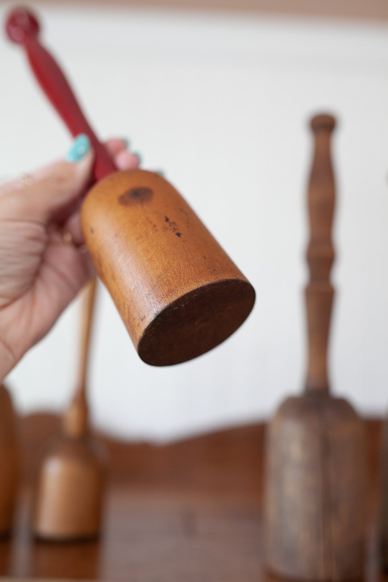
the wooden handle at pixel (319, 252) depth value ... 0.596 m
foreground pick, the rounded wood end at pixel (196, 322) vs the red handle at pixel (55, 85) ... the rounded wood end
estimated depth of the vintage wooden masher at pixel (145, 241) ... 0.420 m
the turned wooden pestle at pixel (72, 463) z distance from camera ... 0.613 m
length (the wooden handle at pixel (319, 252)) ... 0.208 m
